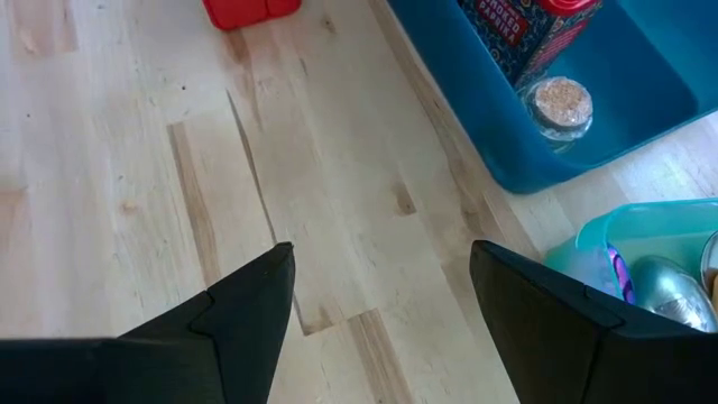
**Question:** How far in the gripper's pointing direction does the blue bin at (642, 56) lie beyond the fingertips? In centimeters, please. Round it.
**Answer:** 19cm.

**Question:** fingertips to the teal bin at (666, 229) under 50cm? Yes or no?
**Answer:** Yes.

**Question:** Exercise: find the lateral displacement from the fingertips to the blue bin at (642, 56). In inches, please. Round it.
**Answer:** 8in to the right.

